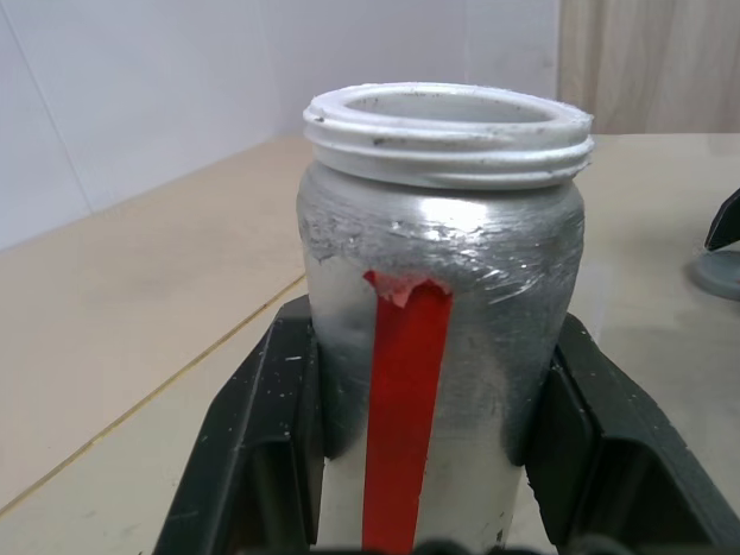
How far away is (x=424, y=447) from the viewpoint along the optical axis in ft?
0.22

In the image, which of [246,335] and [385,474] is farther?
[246,335]

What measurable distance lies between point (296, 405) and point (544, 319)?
3.5cm

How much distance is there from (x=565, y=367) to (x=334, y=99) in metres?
0.05

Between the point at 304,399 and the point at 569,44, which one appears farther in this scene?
the point at 569,44

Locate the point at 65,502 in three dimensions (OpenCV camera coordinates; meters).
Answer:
(-0.135, 0.100, 0.205)

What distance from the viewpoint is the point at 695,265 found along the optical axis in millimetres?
285

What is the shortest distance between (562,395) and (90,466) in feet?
0.78

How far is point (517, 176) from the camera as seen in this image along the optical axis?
5.6 centimetres

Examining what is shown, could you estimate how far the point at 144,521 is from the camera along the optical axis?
0.19 metres

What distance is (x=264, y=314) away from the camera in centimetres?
32.5

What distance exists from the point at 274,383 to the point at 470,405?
2.7 centimetres

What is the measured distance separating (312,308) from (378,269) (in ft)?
0.05

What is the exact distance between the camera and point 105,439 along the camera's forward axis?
9.37 inches

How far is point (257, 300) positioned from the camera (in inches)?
13.49

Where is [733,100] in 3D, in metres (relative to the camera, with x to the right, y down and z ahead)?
(0.662, -0.323, 0.841)

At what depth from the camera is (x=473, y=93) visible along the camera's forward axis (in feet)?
0.26

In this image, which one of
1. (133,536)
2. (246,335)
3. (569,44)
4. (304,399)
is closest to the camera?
(304,399)

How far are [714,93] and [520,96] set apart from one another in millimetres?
1032

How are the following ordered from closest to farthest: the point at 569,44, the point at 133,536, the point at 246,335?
the point at 133,536, the point at 246,335, the point at 569,44

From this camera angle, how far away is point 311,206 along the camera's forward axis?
6.4 cm

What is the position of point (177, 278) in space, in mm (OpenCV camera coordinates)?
(-162, 1, 393)
